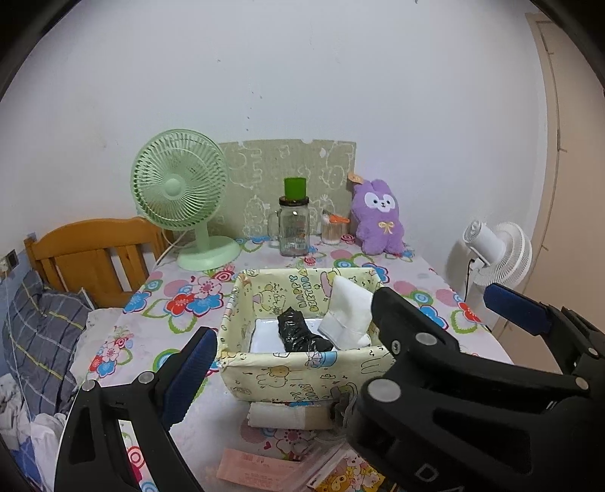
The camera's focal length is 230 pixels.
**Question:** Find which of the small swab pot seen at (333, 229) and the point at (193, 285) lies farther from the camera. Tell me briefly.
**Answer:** The small swab pot seen at (333, 229) lies farther out.

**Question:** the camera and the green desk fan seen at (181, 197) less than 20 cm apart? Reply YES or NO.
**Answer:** NO

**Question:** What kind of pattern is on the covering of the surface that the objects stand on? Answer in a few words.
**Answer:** Colourful flowers on white

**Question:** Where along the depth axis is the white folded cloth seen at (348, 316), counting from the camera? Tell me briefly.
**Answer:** It's roughly 29 cm from the lens.

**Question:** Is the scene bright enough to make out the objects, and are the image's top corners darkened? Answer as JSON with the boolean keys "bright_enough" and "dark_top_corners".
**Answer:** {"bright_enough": true, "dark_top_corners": true}

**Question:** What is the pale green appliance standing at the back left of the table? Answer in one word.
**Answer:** Fan

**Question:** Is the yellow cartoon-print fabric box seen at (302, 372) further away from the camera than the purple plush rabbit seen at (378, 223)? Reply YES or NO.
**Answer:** NO

